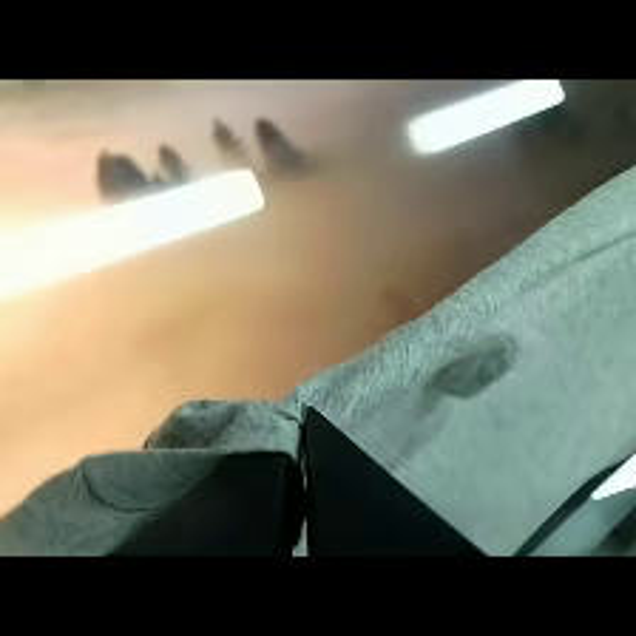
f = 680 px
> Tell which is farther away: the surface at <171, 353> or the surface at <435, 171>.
the surface at <435, 171>
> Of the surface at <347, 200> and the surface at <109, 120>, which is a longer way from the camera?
the surface at <347, 200>
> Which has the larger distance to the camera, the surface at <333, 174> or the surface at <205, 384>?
the surface at <333, 174>
